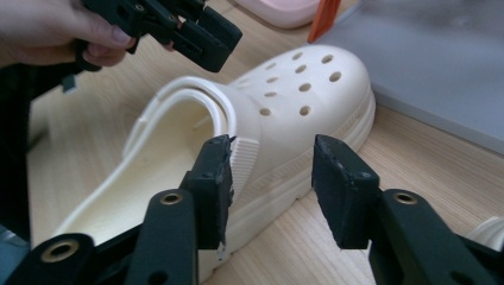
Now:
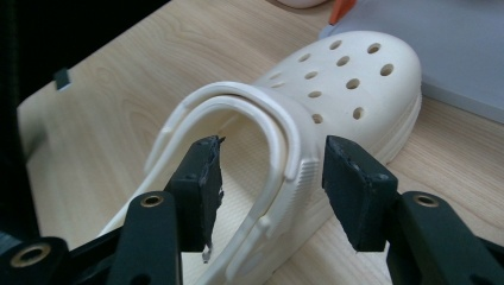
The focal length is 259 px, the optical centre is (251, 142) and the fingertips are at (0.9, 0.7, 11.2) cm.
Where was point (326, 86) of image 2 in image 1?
[282, 88]
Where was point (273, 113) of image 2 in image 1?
[221, 103]
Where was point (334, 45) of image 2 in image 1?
[296, 56]
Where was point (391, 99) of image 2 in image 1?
[338, 102]
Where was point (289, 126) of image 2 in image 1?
[229, 113]
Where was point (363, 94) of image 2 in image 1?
[311, 96]
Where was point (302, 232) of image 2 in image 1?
[258, 218]
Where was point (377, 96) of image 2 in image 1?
[324, 98]
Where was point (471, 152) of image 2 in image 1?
[418, 156]
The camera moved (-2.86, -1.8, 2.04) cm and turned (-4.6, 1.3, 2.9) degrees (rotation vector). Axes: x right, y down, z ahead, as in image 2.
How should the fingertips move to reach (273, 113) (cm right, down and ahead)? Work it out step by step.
Match in image 1: (221, 103)
Lens distortion: small
With the camera's turn undone = (221, 103) rotated by (4.6, -1.3, -2.9) degrees = (212, 83)
Parallax in x = 212 - 273 = -61 px
Pixels from centre = 212 - 251 = -39 px
Depth = (focal length · move right - pixels from centre · move ahead) / parallax = (259 · (-2.86) - (-39) · 2.04) / (-61) = (-740.74 - (-79.56)) / (-61) = -661.18 / (-61) = 10.8 cm
Right of the camera = (x - centre x) · depth / focal length = (273 - 251) · 10.8 / 259 = 0.9 cm
Down from the camera = (y - centre y) · depth / focal length = (113 - 142) · 10.8 / 259 = -1.2 cm
Offset = (right, down, depth) - fingertips = (0.9, -1.2, 10.8) - (0.9, 0.7, 11.2) = (0.0, -1.9, -0.4) cm
Would the fingertips close on that exact spot? no
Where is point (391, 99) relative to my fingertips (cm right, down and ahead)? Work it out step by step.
Match in image 1: (338, 102)
Lens distortion: small
With the camera's turn undone = (338, 102) rotated by (4.6, -1.3, -2.9) degrees = (330, 77)
Parallax in x = 330 - 391 = -61 px
Pixels from centre = 330 - 251 = 79 px
Depth = (focal length · move right - pixels from centre · move ahead) / parallax = (259 · (-2.86) - 79 · 2.04) / (-61) = (-740.74 - 161.16) / (-61) = -901.9 / (-61) = 14.8 cm
Right of the camera = (x - centre x) · depth / focal length = (391 - 251) · 14.8 / 259 = 8.0 cm
Down from the camera = (y - centre y) · depth / focal length = (99 - 142) · 14.8 / 259 = -2.5 cm
Offset = (right, down, depth) - fingertips = (8.0, -2.5, 14.8) - (0.9, 0.7, 11.2) = (7.1, -3.2, 3.6) cm
Would the fingertips close on that exact spot? no
